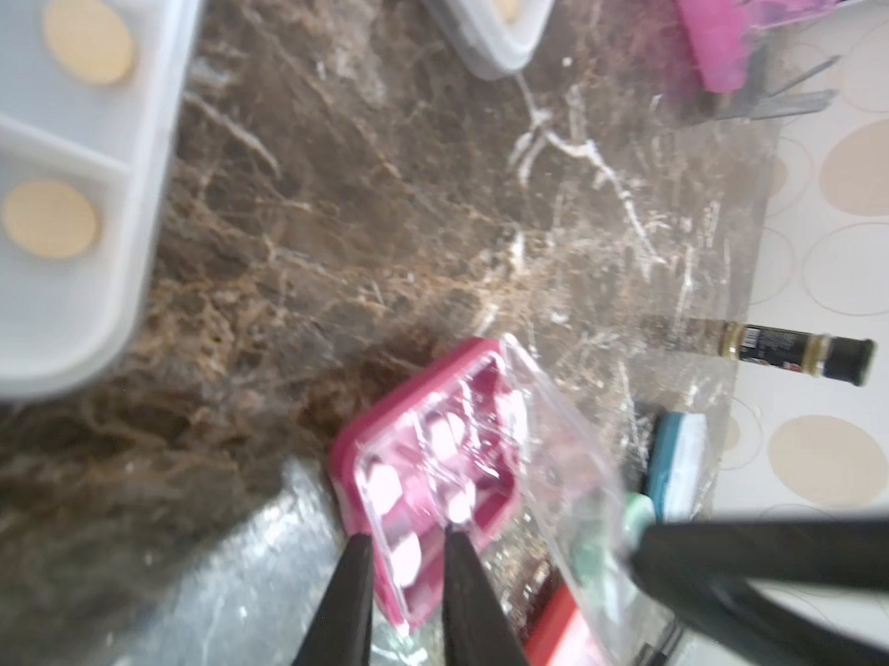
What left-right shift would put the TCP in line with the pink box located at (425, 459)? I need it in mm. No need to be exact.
6 right
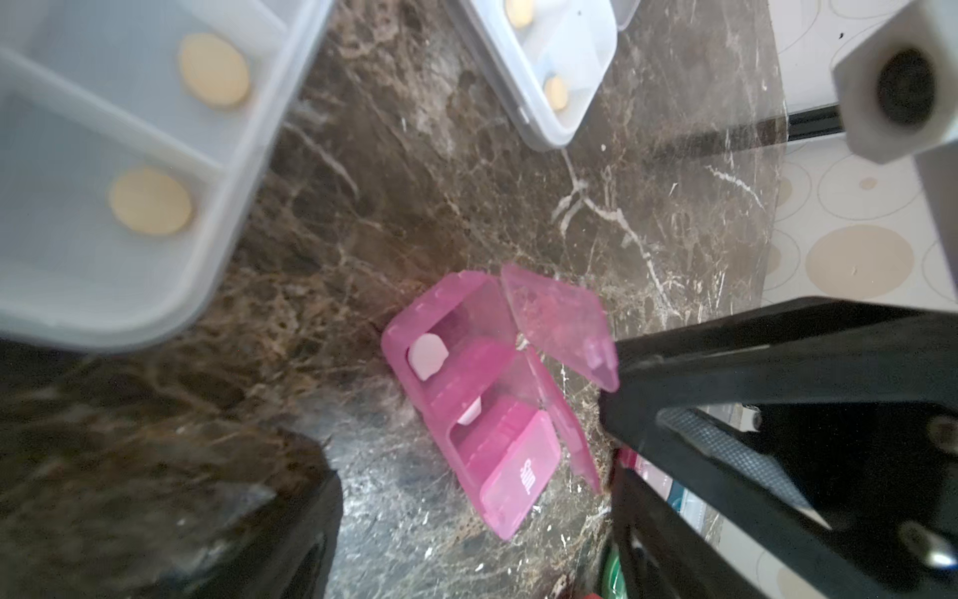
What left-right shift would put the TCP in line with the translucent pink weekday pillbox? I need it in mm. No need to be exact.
10 right
